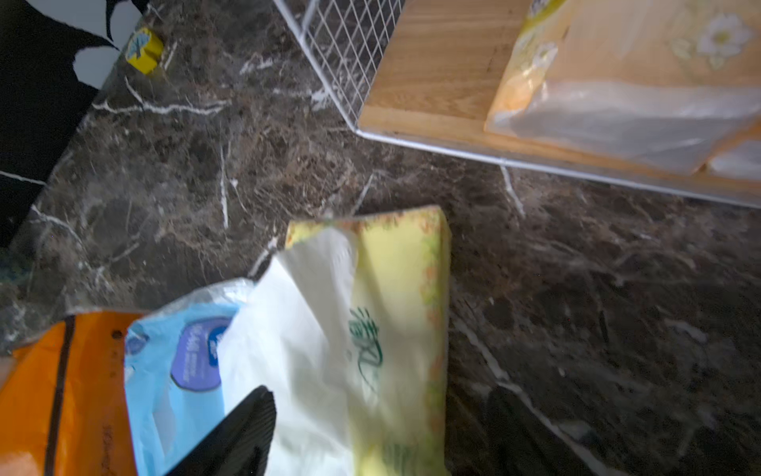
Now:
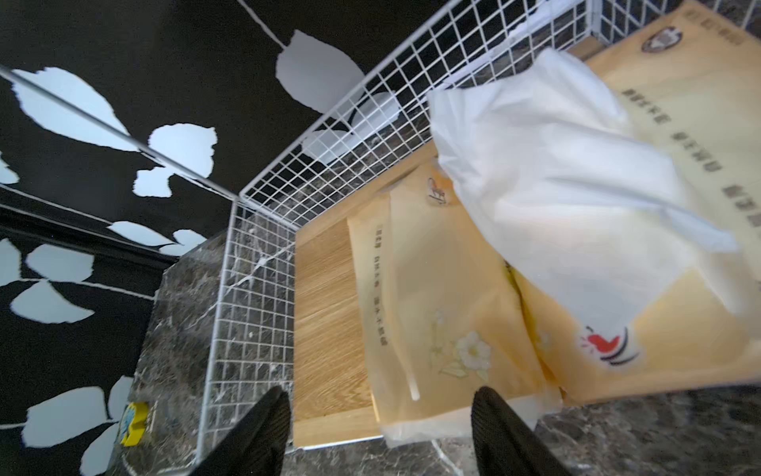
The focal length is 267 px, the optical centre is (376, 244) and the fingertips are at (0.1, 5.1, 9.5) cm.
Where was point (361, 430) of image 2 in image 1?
[445, 133]
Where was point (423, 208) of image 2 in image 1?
out of view
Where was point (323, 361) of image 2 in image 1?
[424, 63]
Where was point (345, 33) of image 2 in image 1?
out of view
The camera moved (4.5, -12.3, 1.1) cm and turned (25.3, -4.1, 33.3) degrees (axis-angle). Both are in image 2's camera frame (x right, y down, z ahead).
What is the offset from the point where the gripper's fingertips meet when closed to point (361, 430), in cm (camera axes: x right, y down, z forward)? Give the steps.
In image 1: (445, 133)
Lens distortion: small, but non-square pixels can throw off triangulation
Estimated depth ≈ 17.9 cm
Right of the camera ≈ -1.0 cm
Down from the camera ≈ 11.6 cm
Offset = (right, down, depth) - fingertips = (-1.0, 11.6, 17.9) - (0.1, 5.1, 9.5) = (-1.1, 6.5, 8.4) cm
If I closed now, would that point be between the fingertips? no
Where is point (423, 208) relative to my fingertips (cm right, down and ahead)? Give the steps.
In image 1: out of view, so can't triangulate
Estimated depth ≈ 13.6 cm
Right of the camera = (x - centre x) · depth / focal length = (423 - 376) · 13.6 / 267 = 2.4 cm
Down from the camera = (y - centre y) · depth / focal length = (208 - 244) · 13.6 / 267 = -1.8 cm
Offset = (right, down, depth) - fingertips = (2.4, -1.8, 13.6) - (0.1, 5.1, 9.5) = (2.3, -6.9, 4.1) cm
If I closed now, would that point be between the fingertips? no
